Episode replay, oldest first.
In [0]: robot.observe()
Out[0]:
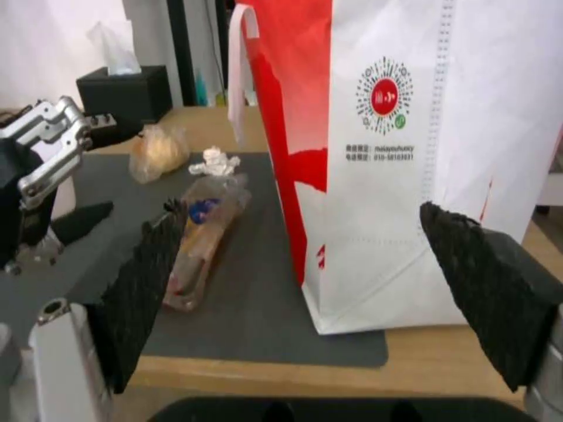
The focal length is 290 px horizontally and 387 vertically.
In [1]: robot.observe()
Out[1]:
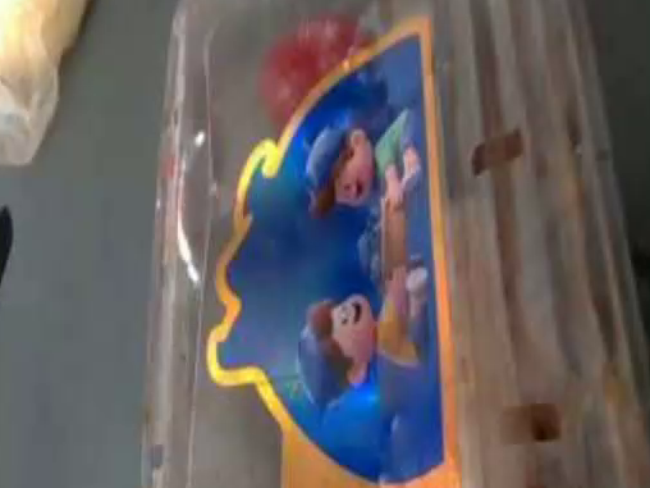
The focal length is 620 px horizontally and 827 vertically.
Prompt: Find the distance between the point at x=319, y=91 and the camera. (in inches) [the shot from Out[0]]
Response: 9.4 inches

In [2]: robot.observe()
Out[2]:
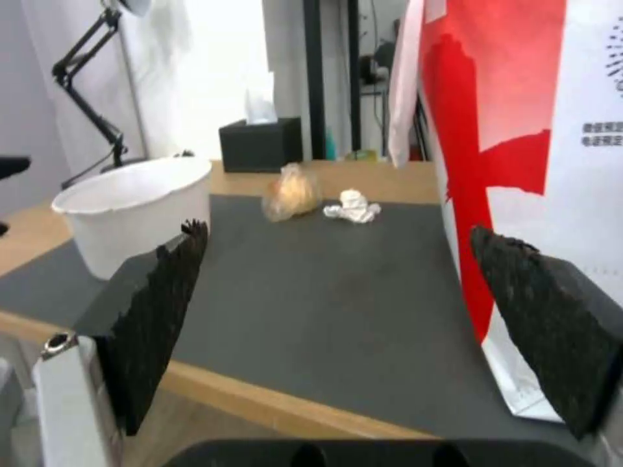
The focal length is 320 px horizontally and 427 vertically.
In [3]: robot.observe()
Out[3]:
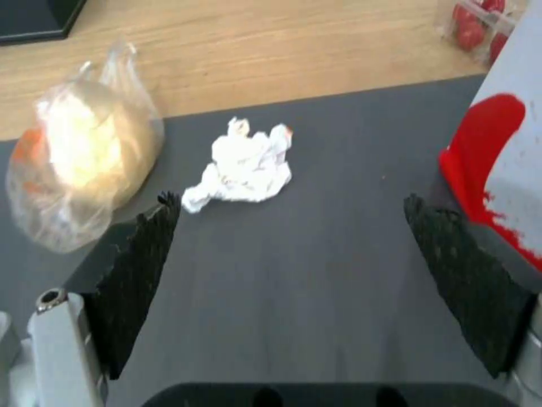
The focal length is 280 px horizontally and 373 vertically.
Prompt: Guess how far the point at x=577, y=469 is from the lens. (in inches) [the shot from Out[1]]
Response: 3.7 inches

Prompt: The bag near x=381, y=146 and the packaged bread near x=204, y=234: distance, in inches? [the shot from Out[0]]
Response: 9.6 inches

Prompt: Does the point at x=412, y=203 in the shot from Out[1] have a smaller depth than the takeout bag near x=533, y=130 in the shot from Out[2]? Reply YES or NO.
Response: YES

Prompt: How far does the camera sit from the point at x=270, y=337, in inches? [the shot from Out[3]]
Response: 6.7 inches

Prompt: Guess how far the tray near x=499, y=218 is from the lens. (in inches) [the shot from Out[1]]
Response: 4.2 inches

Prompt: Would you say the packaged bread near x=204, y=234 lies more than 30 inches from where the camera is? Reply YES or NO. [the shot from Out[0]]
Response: NO

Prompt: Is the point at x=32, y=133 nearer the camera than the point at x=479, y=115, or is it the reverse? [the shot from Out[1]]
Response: The point at x=479, y=115

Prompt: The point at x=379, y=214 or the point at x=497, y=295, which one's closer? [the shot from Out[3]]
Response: The point at x=497, y=295

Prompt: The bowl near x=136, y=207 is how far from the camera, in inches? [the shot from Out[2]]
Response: 16.4 inches

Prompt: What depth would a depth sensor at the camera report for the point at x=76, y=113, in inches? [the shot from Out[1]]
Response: 10.4 inches

